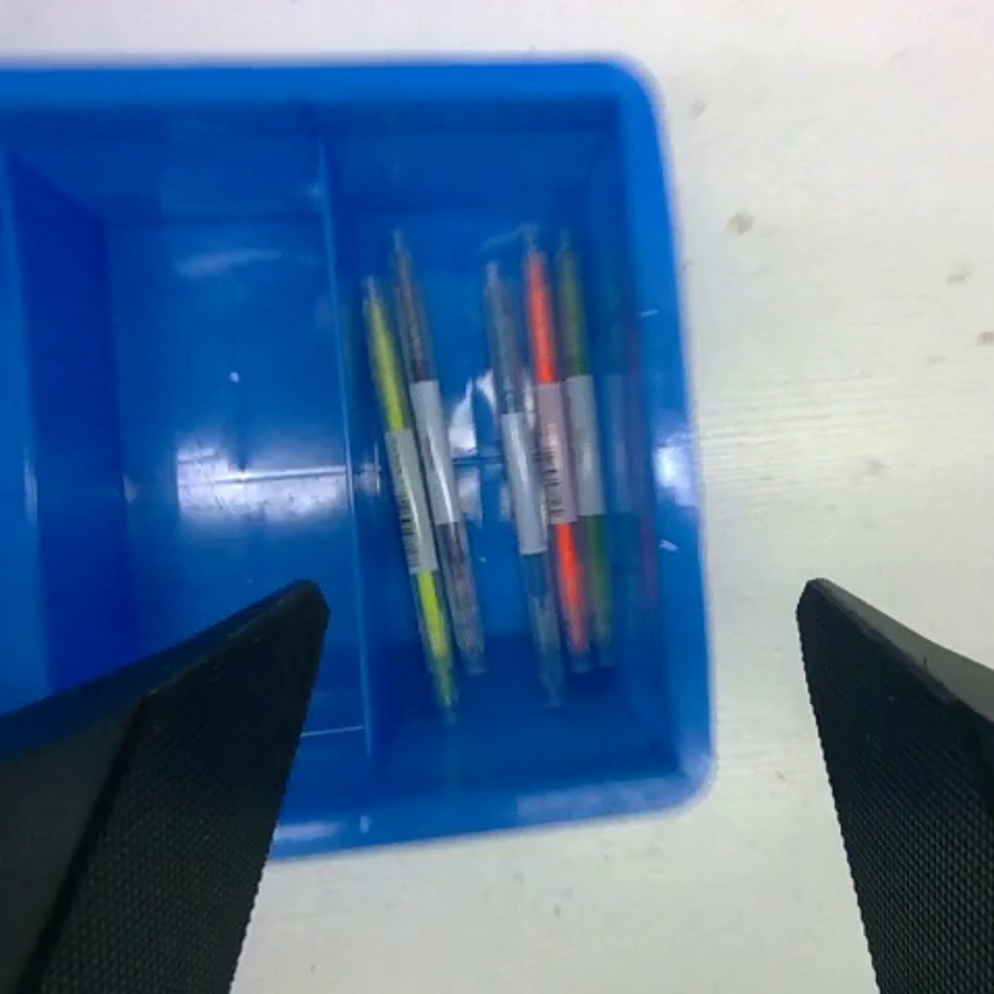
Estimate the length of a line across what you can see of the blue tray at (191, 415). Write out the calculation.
True size ≈ 19.6 cm
Edges: (315, 63), (318, 854)
Size in pixels = √((318 - 315)² + (854 - 63)²) = 791 px
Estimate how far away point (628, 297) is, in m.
0.221
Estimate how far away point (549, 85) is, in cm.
20.7
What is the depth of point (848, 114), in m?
0.308
